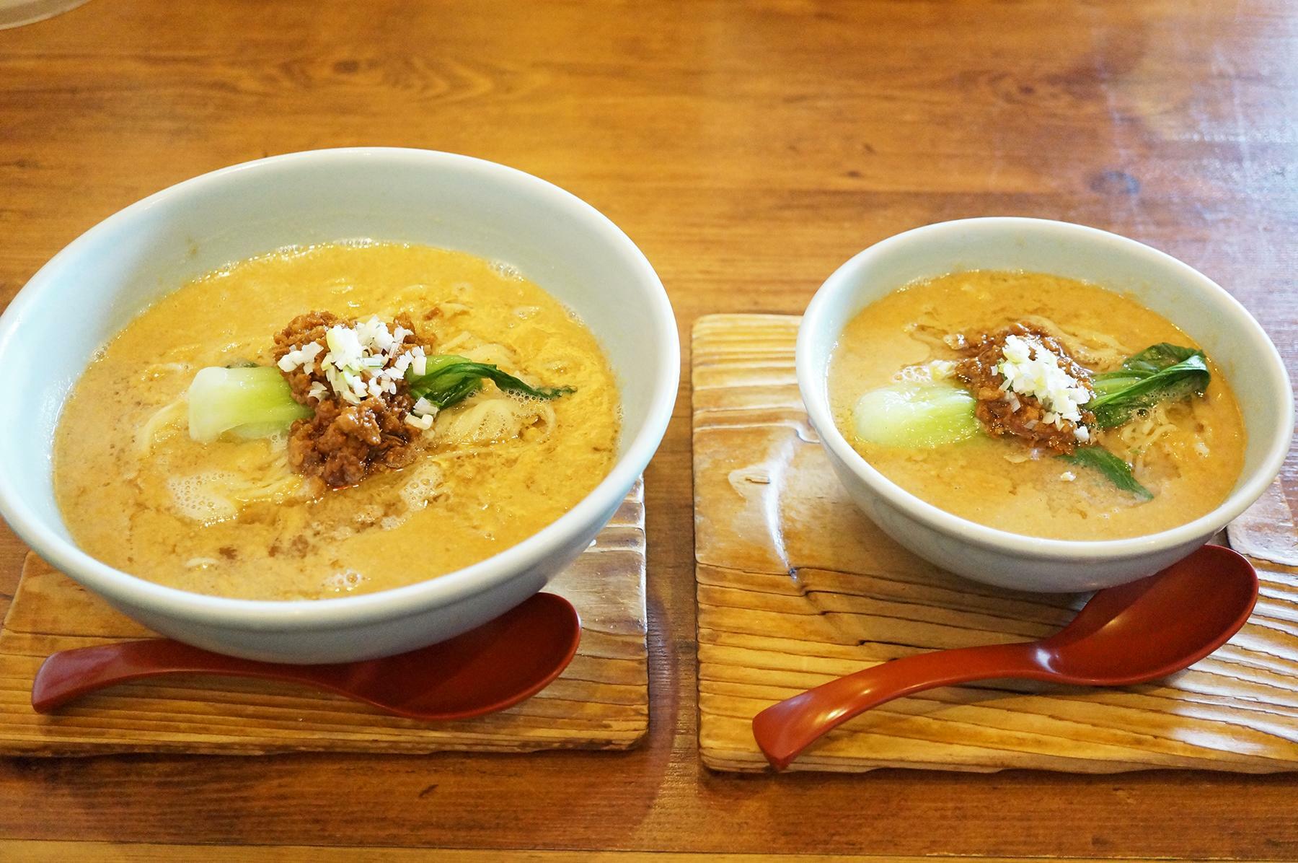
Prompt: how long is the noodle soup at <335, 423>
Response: Best guess, 184 millimetres.

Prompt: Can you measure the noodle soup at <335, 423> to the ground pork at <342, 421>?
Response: About 3 millimetres apart.

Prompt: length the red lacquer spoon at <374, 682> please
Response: close to 166 millimetres

